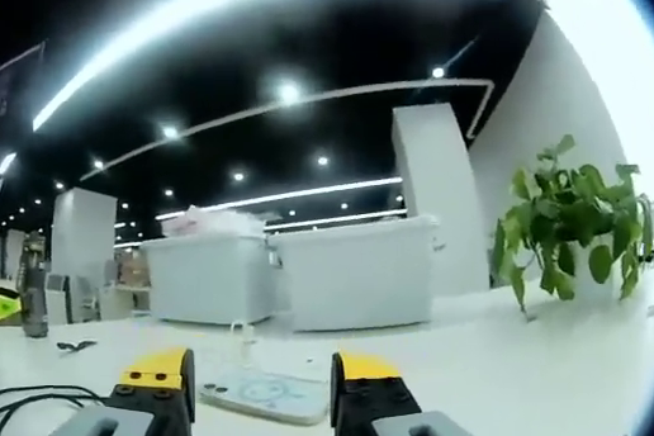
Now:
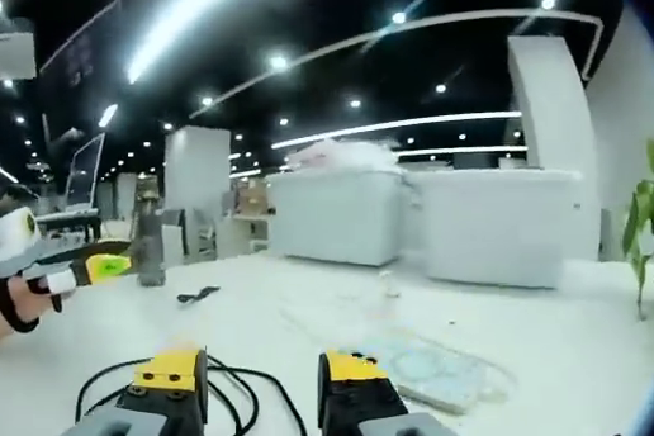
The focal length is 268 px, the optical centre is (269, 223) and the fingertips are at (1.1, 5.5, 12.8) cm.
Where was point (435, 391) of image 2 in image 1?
[285, 408]
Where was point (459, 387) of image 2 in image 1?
[309, 404]
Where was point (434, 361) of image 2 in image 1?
[281, 387]
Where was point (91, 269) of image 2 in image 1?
out of view
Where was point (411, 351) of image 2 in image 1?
[259, 382]
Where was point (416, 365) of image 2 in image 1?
[264, 390]
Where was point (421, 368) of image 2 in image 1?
[268, 392]
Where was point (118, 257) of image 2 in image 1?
[12, 300]
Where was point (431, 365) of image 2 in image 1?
[278, 390]
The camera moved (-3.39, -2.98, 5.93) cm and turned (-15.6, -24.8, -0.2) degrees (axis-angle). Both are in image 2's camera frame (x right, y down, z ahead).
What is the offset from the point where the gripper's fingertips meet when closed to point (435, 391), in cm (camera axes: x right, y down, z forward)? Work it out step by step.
In image 1: (285, 408)
Lens distortion: too large to triangulate
Estimated depth ≈ 16.7 cm
Right of the camera ≈ 14.5 cm
Down from the camera ≈ 14.8 cm
From the fingertips = (right, down, depth) - fingertips = (14.5, 14.8, 16.7) - (1.1, 5.5, 12.8) = (13.4, 9.3, 3.9) cm
Would the fingertips close on that exact spot? no
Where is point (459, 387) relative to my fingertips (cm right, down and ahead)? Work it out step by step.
In image 1: (309, 404)
Lens distortion: too large to triangulate
Estimated depth ≈ 16.0 cm
Right of the camera ≈ 17.0 cm
Down from the camera ≈ 14.7 cm
From the fingertips = (right, down, depth) - fingertips = (17.0, 14.7, 16.0) - (1.1, 5.5, 12.8) = (15.9, 9.2, 3.2) cm
Would the fingertips close on that exact spot? no
